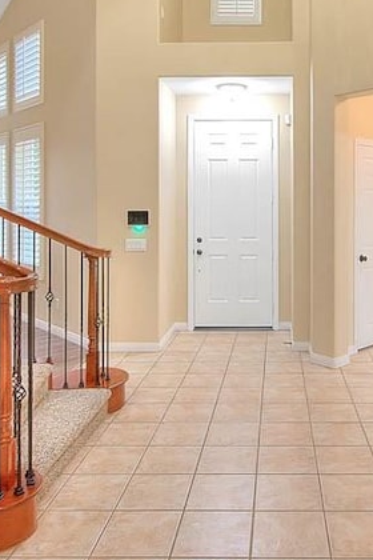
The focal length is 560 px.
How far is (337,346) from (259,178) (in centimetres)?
206

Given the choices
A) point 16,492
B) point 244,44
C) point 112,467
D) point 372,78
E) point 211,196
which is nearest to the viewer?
point 16,492

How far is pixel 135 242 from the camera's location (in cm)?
559

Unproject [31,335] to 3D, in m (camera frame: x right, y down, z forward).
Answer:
(-0.70, 0.22, 2.82)

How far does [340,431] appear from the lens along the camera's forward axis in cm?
378

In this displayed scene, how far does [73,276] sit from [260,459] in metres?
3.10

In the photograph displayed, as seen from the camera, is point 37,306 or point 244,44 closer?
point 244,44

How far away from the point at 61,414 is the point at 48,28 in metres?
4.28

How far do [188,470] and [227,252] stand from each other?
126 inches

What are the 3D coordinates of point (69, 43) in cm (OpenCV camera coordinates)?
(-122, -250, 571)

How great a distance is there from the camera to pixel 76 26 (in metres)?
5.58

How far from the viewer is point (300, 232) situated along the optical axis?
5.35 metres

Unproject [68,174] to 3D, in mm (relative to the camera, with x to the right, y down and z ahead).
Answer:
(-1205, -1140, 5915)

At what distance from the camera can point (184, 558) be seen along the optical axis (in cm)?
266

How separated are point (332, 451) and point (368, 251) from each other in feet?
7.86

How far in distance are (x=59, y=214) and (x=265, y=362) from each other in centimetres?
266

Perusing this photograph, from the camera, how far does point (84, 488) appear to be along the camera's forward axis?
3.29 metres

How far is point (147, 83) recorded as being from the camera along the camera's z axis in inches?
209

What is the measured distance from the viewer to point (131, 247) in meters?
5.61

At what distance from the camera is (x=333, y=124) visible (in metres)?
4.67

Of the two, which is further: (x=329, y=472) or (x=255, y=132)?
(x=255, y=132)

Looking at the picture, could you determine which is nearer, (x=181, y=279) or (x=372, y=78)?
(x=372, y=78)

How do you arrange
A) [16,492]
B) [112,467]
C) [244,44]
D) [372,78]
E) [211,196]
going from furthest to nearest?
[211,196], [244,44], [372,78], [112,467], [16,492]
